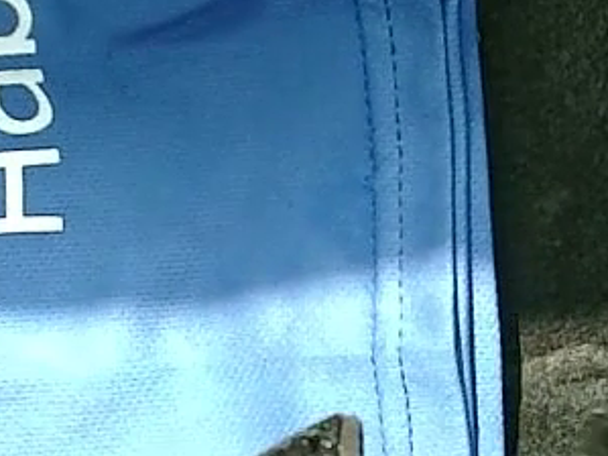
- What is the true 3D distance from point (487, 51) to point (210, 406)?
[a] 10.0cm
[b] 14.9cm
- a
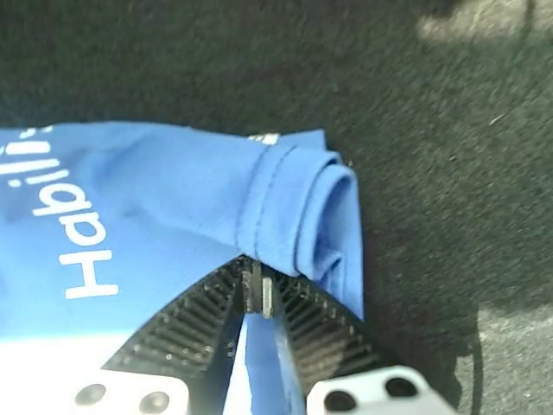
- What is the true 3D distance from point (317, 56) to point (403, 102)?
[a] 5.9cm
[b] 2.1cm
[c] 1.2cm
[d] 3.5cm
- d
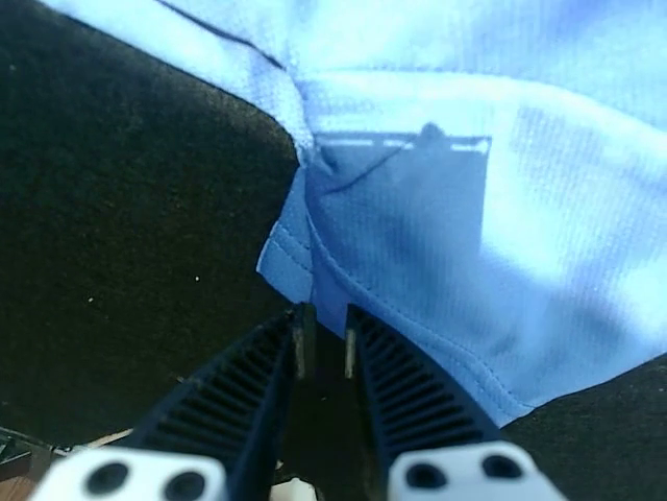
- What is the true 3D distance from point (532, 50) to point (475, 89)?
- 1.6cm
